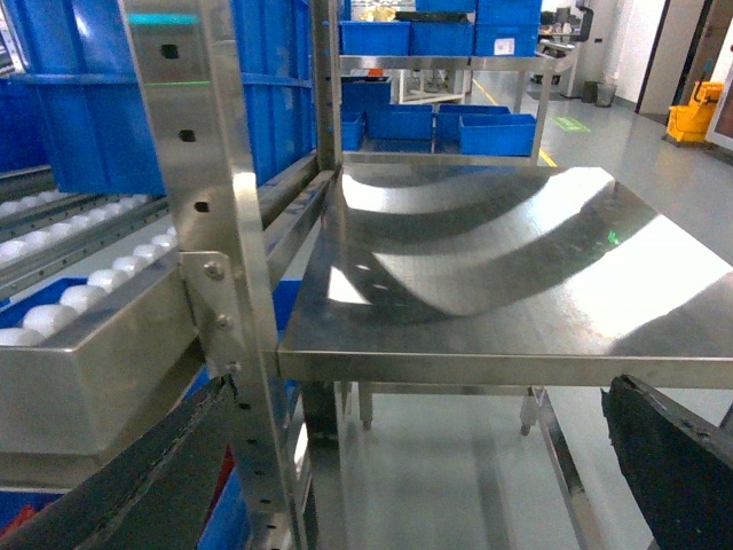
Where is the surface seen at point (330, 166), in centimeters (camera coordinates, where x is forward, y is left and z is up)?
(94.8, 9.1, 24.4)

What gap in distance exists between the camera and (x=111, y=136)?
0.672m

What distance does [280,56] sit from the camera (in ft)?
2.596

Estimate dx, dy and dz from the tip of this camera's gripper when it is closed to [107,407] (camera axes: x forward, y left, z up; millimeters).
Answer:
(152, 156, -44)

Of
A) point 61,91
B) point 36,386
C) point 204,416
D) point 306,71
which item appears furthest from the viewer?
point 306,71

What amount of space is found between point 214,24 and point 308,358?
0.277 m

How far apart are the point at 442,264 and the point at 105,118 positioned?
524mm

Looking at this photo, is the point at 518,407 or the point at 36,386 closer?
the point at 36,386

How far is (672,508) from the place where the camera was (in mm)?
81

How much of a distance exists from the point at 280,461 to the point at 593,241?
508 mm

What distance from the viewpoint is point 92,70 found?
0.637 metres

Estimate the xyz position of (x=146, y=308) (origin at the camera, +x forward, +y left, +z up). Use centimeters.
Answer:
(29.6, 14.7, -1.5)

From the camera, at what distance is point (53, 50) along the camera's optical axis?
631mm

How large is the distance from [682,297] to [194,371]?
0.514 meters

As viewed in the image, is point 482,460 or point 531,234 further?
point 482,460

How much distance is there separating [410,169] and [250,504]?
69.7 cm

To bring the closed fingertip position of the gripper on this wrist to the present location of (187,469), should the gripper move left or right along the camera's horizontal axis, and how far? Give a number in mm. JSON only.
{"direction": "left", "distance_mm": 41}

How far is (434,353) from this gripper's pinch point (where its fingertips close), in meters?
0.338

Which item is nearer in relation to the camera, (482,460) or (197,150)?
(197,150)

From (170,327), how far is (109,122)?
48.9 cm

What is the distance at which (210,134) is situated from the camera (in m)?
0.291

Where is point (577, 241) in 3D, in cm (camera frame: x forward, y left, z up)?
(65.4, -28.8, 6.3)

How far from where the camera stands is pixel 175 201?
318 millimetres

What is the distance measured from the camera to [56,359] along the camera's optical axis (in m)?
0.229

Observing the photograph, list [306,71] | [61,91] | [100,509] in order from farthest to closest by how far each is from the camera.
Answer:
[306,71]
[61,91]
[100,509]

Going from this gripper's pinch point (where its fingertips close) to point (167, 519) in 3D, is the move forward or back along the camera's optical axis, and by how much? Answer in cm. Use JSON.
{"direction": "back", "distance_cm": 2.8}

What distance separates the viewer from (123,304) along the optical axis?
0.277 meters
